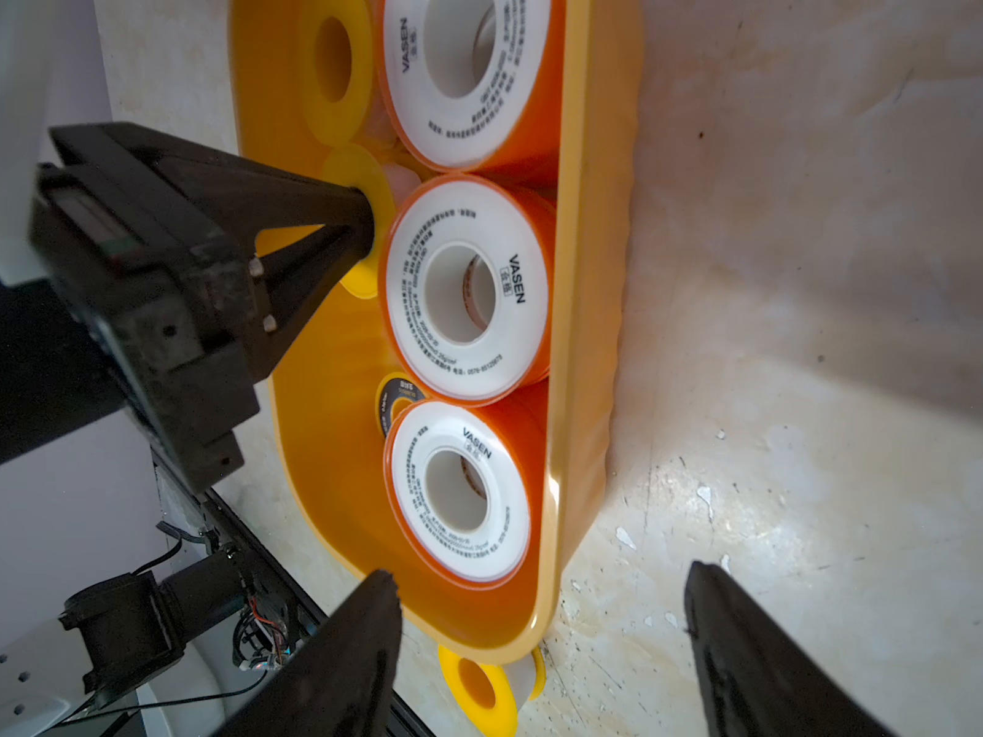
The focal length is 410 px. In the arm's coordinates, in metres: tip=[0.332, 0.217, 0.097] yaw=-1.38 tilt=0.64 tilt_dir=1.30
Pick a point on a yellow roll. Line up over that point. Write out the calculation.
Yellow roll: at (346, 116)
Going straight down, the gripper lands at: (666, 457)
Error right in the image ≈ -0.125 m
Error up in the image ≈ 0.125 m
Image right, in the arm's axes = (cos(yaw), sin(yaw)) = (cos(-1.38), sin(-1.38)) = (0.190, -0.982)
Image up, in the arm's axes = (-sin(yaw), cos(yaw)) = (0.982, 0.190)
Move = error right * image right + error up * image up = -0.125 * (0.190, -0.982) + 0.125 * (0.982, 0.190) = (0.099, 0.146) m
Target = tip + move = (0.332, 0.217) + (0.099, 0.146) = (0.431, 0.363) m
Length of the move = sqrt(0.099^2 + 0.146^2) = 0.176 m
Lined up already (within 0.02 m)? 0.176 >= 0.02, so no
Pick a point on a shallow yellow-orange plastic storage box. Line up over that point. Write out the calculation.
Shallow yellow-orange plastic storage box: at (490, 625)
Going straight down, the gripper lands at: (666, 457)
Error right in the image ≈ -0.044 m
Error up in the image ≈ -0.052 m
Image right, in the arm's axes = (cos(yaw), sin(yaw)) = (cos(-1.38), sin(-1.38)) = (0.190, -0.982)
Image up, in the arm's axes = (-sin(yaw), cos(yaw)) = (0.982, 0.190)
Move = error right * image right + error up * image up = -0.044 * (0.190, -0.982) + (-0.052) * (0.982, 0.190) = (-0.059, 0.033) m
Target = tip + move = (0.332, 0.217) + (-0.059, 0.033) = (0.273, 0.250) m
Length of the move = sqrt((-0.059)^2 + 0.033^2) = 0.068 m
Lined up already (within 0.02 m)? 0.068 >= 0.02, so no
